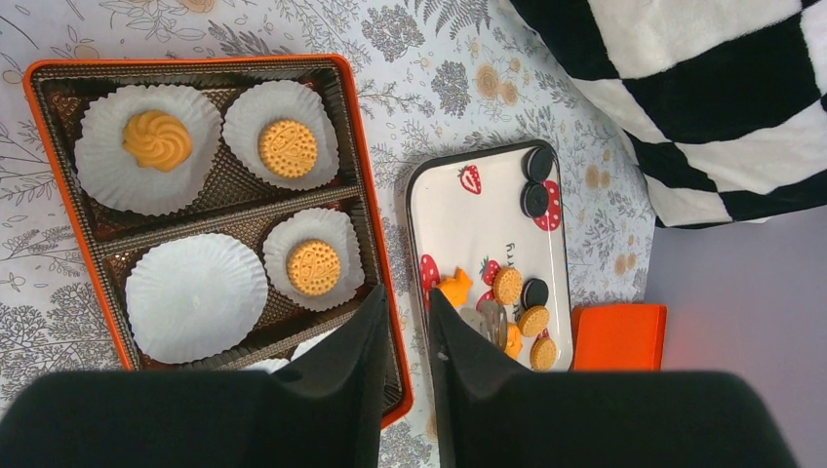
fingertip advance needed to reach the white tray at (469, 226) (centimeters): 25
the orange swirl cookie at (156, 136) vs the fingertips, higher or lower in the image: higher
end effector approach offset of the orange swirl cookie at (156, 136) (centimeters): 15
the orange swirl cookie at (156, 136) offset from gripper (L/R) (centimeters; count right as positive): -18
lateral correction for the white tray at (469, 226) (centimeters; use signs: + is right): +7
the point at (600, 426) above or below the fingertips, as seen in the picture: below
